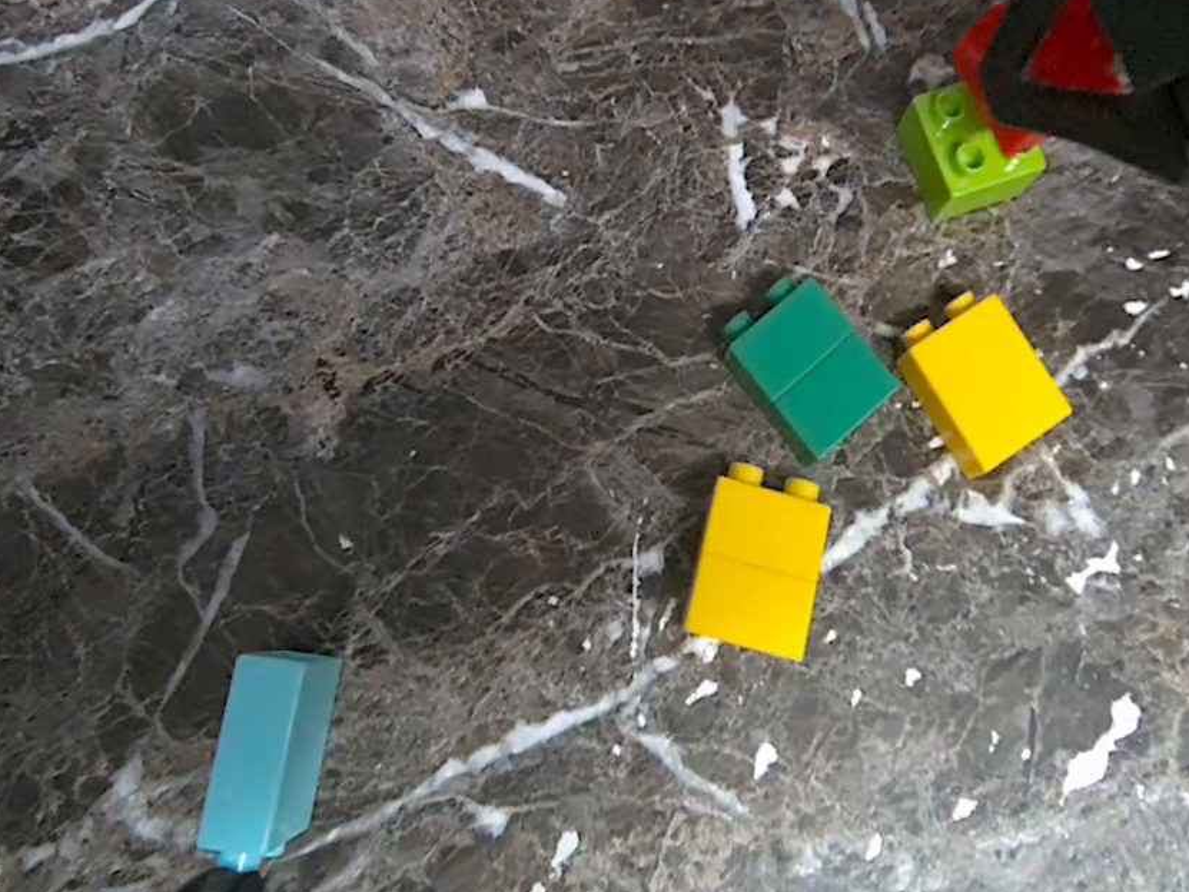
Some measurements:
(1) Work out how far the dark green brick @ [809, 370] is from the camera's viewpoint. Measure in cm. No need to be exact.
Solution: 27
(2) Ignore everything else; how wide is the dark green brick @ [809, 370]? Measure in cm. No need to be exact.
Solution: 3
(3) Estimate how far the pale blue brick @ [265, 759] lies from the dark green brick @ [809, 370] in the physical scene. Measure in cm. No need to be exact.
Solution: 16
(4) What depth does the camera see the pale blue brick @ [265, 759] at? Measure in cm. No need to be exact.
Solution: 21
